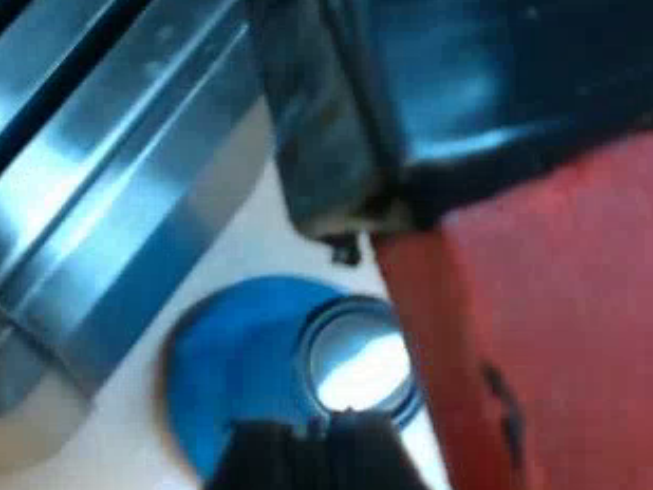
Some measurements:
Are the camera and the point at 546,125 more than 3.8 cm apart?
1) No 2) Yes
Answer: 2
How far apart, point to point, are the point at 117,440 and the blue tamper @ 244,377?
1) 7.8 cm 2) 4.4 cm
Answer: 2
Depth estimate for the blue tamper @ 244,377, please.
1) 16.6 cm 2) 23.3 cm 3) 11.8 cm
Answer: 2
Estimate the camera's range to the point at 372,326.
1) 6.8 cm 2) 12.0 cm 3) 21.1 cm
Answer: 3
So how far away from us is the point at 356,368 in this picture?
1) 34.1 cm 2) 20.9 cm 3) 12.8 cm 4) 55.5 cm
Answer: 2
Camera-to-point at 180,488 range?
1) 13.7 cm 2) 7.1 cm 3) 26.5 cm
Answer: 3
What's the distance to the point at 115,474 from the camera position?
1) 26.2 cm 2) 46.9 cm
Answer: 1
